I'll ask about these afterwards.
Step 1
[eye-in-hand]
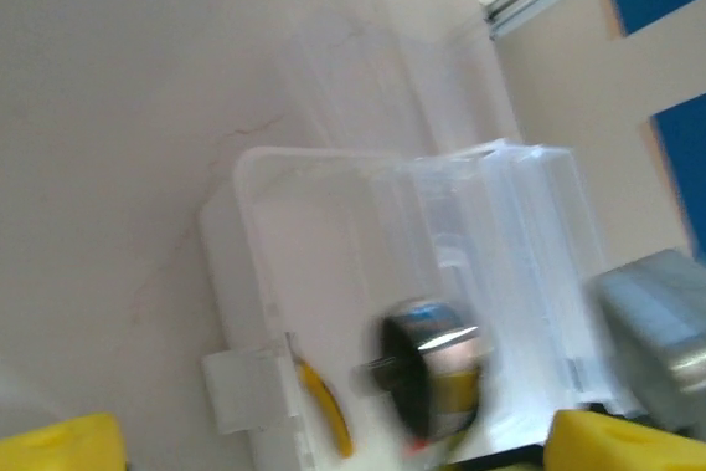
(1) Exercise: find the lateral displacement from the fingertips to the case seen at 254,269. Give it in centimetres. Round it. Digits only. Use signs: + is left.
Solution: +4
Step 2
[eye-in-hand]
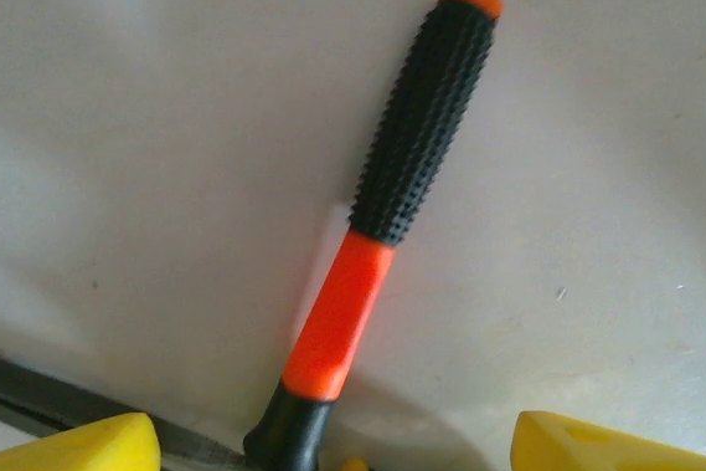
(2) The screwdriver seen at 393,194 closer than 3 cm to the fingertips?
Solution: No
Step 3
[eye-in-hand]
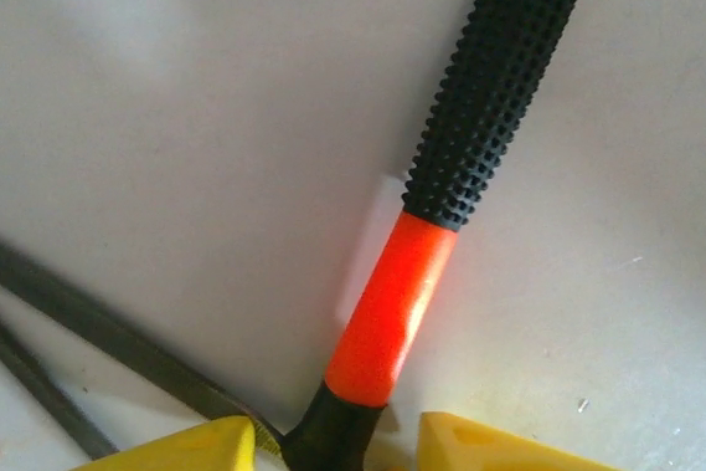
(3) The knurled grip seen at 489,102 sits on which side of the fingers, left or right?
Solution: right
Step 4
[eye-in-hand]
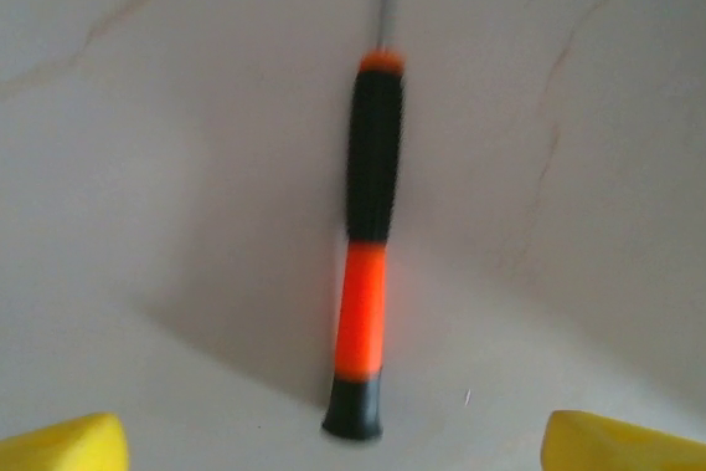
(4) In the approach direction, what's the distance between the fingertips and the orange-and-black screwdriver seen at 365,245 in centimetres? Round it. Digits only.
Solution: 4
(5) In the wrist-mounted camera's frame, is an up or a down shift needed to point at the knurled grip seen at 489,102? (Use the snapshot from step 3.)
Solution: up
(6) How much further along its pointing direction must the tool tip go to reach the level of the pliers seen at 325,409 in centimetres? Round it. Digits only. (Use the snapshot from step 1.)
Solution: 19
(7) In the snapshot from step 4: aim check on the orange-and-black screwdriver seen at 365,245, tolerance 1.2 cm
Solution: No
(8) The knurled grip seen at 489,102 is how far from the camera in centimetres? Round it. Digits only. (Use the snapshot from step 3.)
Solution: 7
